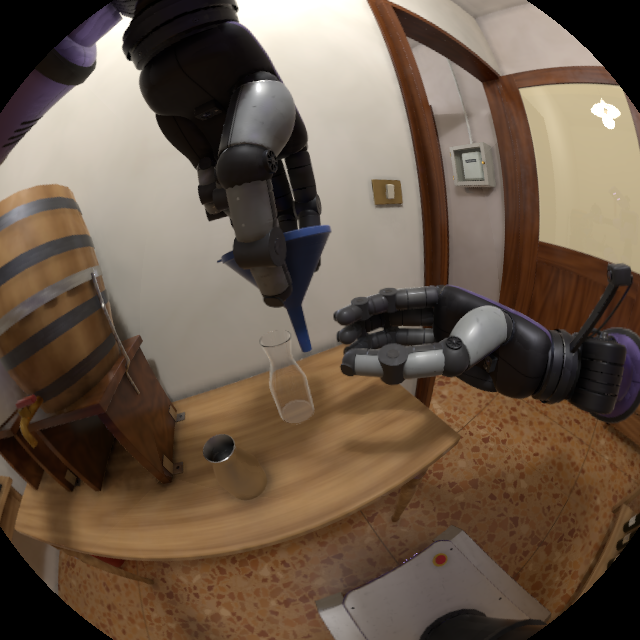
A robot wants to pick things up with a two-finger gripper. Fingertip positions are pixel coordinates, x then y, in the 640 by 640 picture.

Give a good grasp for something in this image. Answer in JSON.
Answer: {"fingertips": [[263, 360], [298, 354]]}

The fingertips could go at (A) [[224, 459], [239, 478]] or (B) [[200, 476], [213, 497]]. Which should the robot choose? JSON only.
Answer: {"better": "A", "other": "misses"}

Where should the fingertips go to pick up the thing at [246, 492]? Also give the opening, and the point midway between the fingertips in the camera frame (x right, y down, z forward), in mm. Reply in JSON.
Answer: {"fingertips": [[211, 478], [251, 450]], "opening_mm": 81, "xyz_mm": [-136, 223, 286]}

